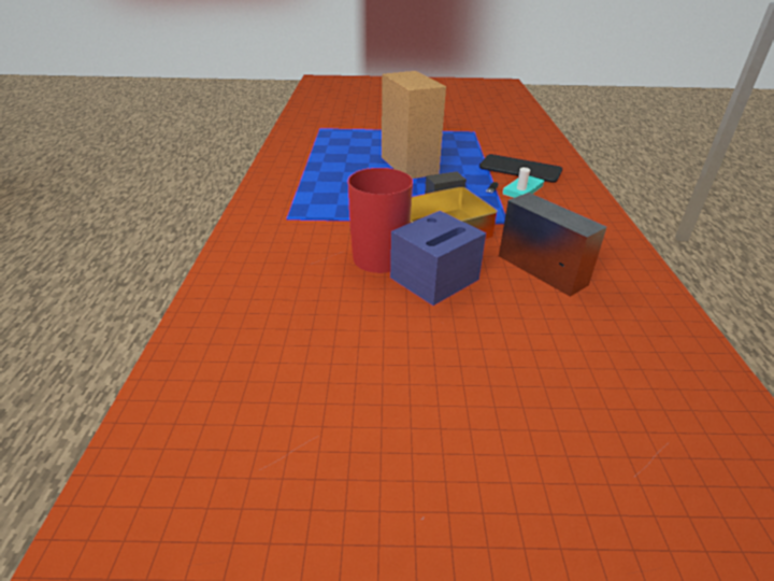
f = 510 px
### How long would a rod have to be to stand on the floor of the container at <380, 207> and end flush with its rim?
About 12.0 centimeters

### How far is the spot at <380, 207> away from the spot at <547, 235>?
About 22.8 centimeters

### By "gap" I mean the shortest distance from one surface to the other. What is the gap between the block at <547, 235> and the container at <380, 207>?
About 13.6 centimeters

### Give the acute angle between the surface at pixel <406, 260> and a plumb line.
About 0 deg

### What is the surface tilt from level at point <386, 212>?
About 89 deg

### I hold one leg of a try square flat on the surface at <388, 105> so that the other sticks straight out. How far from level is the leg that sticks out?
About 0 deg

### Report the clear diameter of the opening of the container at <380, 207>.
About 8.6 centimeters

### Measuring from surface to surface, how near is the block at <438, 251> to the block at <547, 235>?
About 6.9 centimeters

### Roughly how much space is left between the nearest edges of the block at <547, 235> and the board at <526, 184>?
About 17.1 centimeters

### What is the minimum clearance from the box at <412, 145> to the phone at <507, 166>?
About 9.1 centimeters

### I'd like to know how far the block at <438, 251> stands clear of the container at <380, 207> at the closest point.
About 0.6 centimeters

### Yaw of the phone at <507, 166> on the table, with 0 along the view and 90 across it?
About 65 deg

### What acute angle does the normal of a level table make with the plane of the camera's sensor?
About 36 deg

